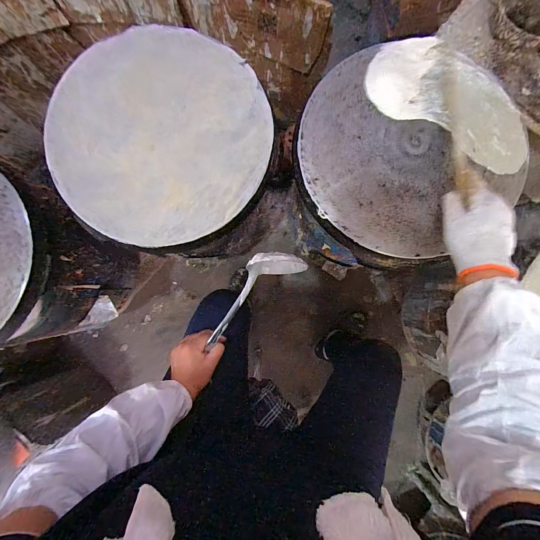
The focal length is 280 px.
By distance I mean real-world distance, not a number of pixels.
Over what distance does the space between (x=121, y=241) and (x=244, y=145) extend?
0.268m

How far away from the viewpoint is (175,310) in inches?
45.24

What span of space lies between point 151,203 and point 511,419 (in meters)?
0.556

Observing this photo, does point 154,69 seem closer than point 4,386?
Yes

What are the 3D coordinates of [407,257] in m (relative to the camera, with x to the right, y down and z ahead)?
(0.230, -0.021, 0.463)

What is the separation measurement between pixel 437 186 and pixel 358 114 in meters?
0.183

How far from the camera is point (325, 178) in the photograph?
1.566ft

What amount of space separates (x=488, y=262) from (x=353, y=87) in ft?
1.208

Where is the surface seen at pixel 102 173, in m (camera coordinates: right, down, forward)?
(-0.287, -0.166, 0.474)

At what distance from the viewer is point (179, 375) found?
47.4 centimetres

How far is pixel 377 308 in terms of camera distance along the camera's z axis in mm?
1147

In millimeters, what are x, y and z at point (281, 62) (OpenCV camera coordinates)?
(35, -611, 815)

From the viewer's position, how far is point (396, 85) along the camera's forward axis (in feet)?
1.542

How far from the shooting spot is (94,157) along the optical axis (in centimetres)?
47.7

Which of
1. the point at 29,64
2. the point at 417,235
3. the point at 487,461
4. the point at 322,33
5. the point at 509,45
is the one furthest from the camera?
the point at 29,64

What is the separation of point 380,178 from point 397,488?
126.2 centimetres

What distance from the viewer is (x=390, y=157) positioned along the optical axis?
0.471m

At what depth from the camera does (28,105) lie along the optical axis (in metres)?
1.103

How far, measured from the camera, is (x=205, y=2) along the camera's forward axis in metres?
0.714

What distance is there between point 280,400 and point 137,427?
0.328 metres

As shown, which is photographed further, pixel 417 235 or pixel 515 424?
pixel 417 235

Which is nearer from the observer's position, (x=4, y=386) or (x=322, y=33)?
(x=322, y=33)

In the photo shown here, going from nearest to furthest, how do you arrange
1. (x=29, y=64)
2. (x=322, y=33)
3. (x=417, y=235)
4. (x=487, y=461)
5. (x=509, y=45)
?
(x=487, y=461), (x=417, y=235), (x=509, y=45), (x=322, y=33), (x=29, y=64)
